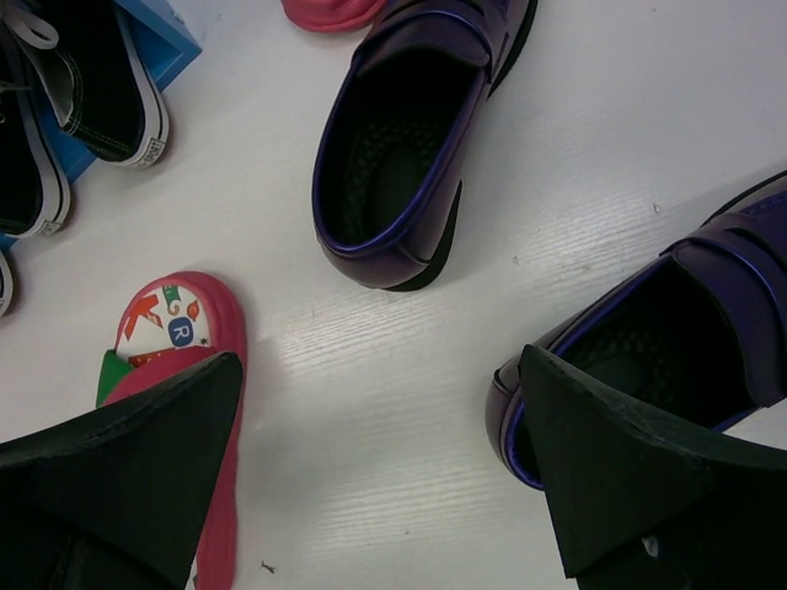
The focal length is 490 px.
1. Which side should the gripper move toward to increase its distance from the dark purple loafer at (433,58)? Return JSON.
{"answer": "left"}
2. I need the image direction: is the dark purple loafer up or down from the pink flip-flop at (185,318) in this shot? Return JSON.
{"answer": "up"}
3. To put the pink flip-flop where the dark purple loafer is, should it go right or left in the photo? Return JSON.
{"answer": "right"}
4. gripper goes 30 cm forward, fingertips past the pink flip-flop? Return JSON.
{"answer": true}
